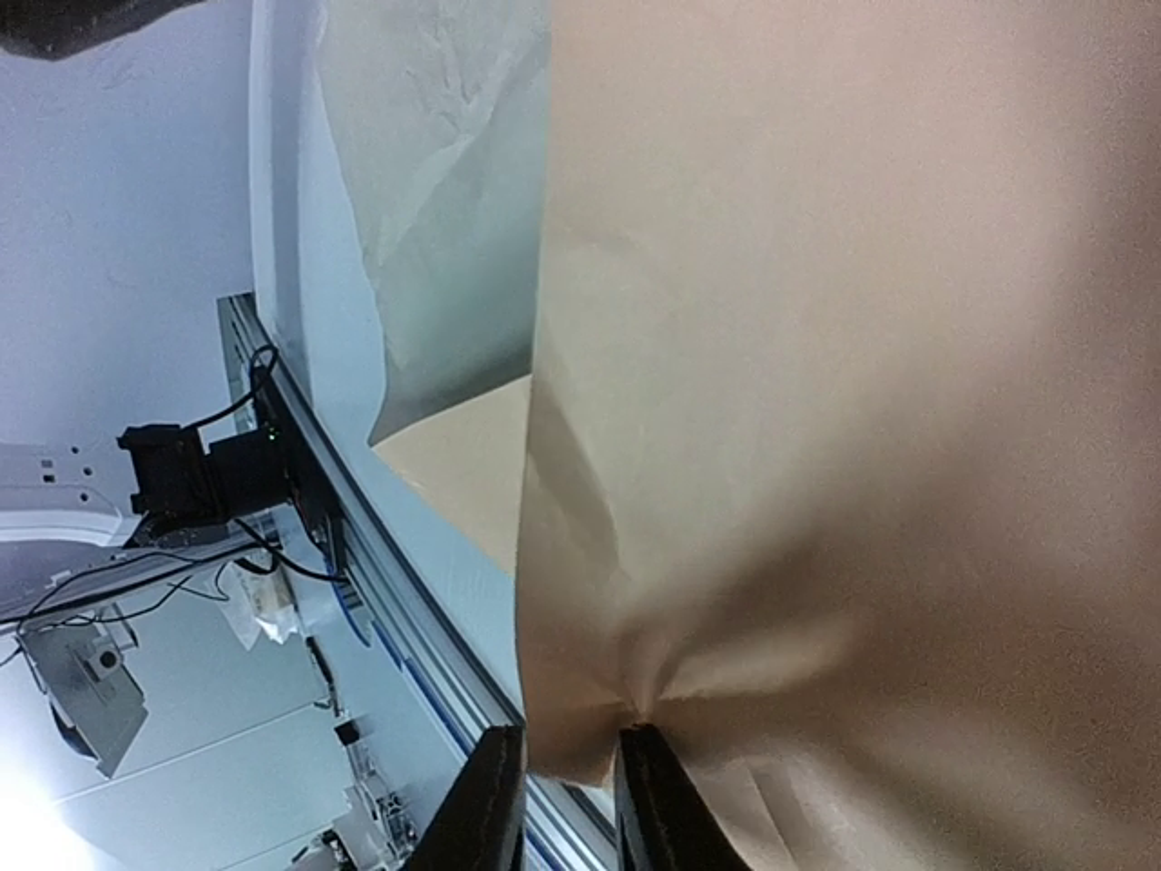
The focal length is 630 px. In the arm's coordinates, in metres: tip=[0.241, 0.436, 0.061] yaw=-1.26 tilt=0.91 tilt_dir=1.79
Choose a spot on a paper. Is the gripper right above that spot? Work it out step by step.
Paper: at (432, 86)
Spot straight below the gripper: (581, 749)
Error right in the picture ≈ -0.156 m
Error up in the picture ≈ 0.124 m
Picture right, in the arm's axes = (cos(yaw), sin(yaw)) = (cos(-1.26), sin(-1.26)) = (0.306, -0.952)
Picture up, in the arm's axes = (-sin(yaw), cos(yaw)) = (0.952, 0.306)
Move = error right × picture right + error up × picture up = -0.156 × (0.306, -0.952) + 0.124 × (0.952, 0.306) = (0.070, 0.186) m
Target = tip + move = (0.241, 0.436) + (0.070, 0.186) = (0.311, 0.622) m
Distance to move = √(0.070² + 0.186²) = 0.199 m
Lined up (within 0.02 m)? 0.199 ≥ 0.02, so no
